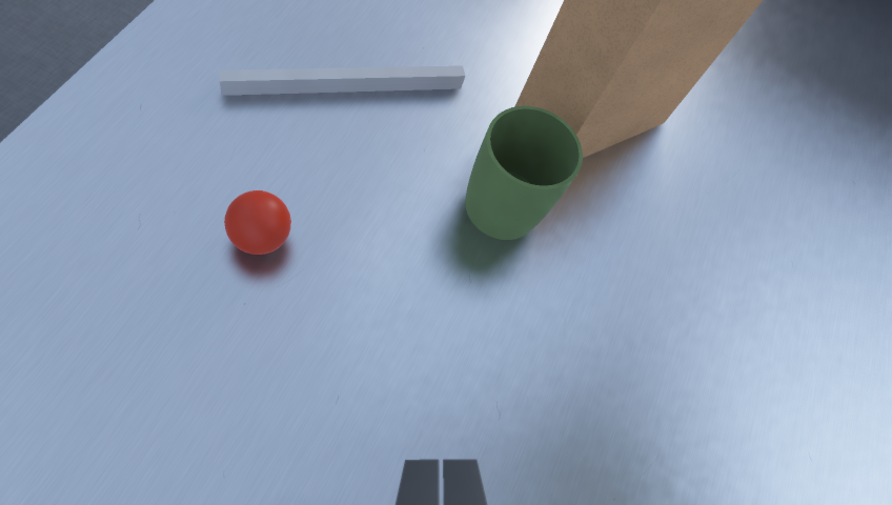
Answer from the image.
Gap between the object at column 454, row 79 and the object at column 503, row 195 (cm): 7.8
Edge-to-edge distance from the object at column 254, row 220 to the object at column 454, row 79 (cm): 9.6
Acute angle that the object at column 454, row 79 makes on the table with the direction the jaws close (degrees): 11
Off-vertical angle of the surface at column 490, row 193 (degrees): 1
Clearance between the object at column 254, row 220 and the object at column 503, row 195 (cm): 12.0
